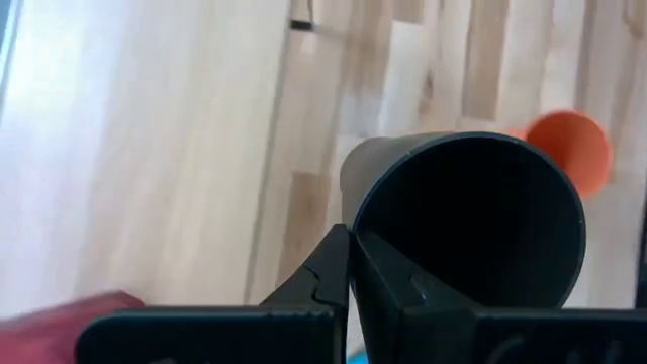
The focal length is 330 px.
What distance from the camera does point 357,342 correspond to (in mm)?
369

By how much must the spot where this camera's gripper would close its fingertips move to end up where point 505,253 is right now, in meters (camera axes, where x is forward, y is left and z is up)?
(0.026, -0.065, -0.009)

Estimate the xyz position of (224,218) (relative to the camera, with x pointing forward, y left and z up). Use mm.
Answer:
(230, 71, -24)

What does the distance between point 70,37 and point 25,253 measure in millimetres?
158

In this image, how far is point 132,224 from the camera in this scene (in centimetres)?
22.9

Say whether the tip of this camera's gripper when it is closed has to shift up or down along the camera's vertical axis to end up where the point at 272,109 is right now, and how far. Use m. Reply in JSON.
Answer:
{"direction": "up", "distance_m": 0.072}

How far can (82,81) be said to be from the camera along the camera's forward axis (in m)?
0.23

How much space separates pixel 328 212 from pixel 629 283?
1.171 feet

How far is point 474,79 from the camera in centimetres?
38.6

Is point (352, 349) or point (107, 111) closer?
point (107, 111)

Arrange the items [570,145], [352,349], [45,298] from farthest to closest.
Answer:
[352,349]
[570,145]
[45,298]

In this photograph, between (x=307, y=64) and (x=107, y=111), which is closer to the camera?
(x=107, y=111)

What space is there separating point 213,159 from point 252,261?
77 millimetres

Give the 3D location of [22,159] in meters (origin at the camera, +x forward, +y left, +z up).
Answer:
(0.233, 0.218, 0.018)

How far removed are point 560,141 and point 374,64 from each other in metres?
0.21

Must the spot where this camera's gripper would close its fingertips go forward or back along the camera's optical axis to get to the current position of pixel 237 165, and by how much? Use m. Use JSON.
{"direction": "forward", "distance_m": 0.122}

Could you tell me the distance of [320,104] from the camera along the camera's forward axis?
38.4 centimetres

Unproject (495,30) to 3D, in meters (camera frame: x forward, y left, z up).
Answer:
(0.390, -0.204, 0.185)

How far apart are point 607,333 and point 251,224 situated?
210mm

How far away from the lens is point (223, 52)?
0.24m

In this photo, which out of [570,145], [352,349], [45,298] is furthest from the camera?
[352,349]

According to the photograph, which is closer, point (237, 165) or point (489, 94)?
point (237, 165)

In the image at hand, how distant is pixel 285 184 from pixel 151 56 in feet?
0.62

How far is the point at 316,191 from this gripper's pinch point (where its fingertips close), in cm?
27.0

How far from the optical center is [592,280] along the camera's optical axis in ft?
1.23

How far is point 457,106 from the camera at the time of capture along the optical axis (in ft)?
1.26

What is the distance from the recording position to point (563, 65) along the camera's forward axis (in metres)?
0.39
